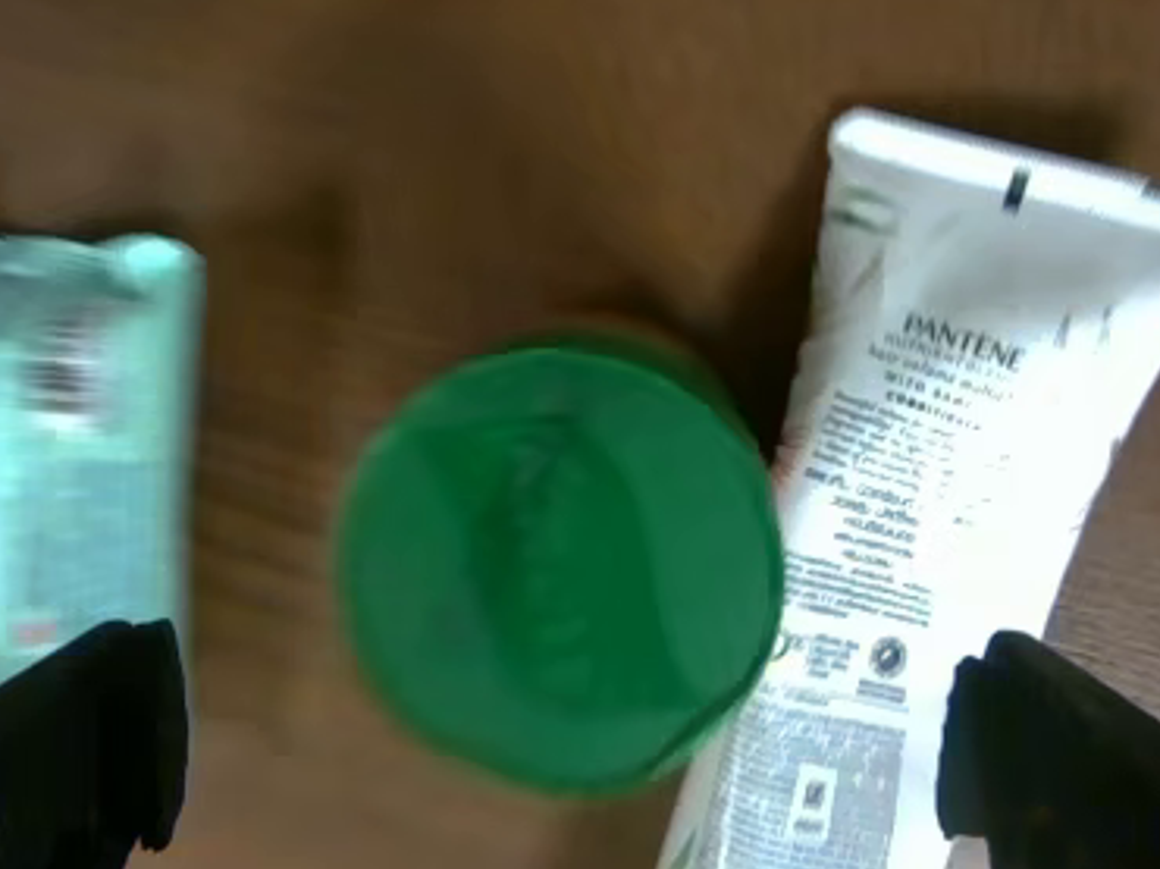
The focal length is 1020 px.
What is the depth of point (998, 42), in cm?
21.6
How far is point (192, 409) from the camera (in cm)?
23.9
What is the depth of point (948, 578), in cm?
19.6
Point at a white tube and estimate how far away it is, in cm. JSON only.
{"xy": [1014, 265], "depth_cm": 19.3}
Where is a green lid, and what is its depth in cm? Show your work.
Position in the image: (562, 541)
Edges: (516, 348), (605, 791)
Span in pixels = sqrt((605 - 516)^2 + (791 - 348)^2) = 452 px
Real span: about 6.5 cm
Distance = focal length * real span / span in pixels = 1020 * 6.5 / 452 = 14.7 cm
